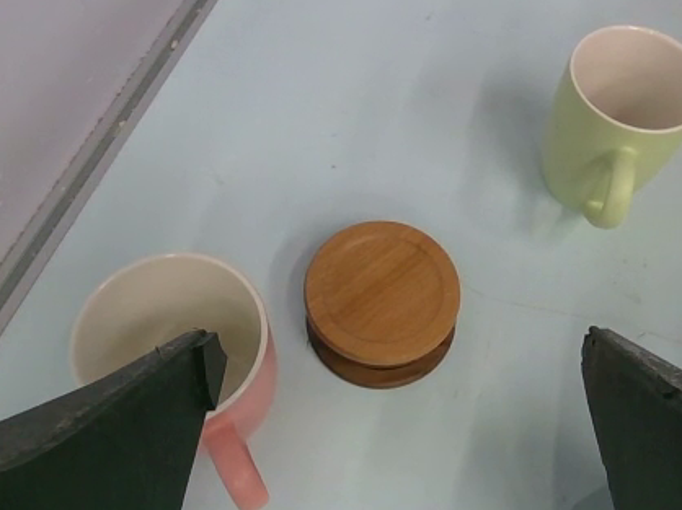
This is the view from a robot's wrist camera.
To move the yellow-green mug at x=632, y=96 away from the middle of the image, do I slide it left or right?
right
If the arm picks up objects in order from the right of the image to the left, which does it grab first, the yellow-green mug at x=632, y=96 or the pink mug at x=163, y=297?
the yellow-green mug
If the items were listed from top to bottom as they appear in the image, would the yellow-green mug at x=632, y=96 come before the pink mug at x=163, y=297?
yes
